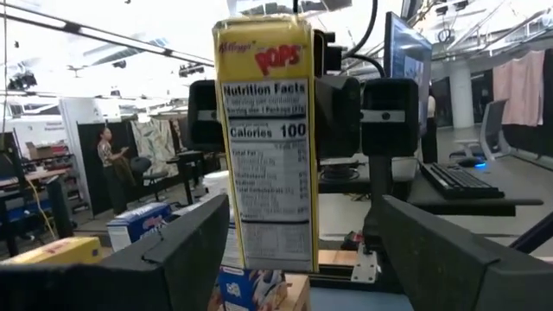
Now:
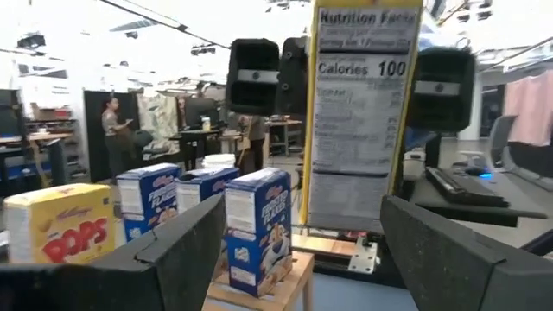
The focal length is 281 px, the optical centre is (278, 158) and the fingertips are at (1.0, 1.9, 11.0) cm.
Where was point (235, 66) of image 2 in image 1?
[194, 107]
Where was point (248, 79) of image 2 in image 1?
[207, 118]
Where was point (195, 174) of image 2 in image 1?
[182, 213]
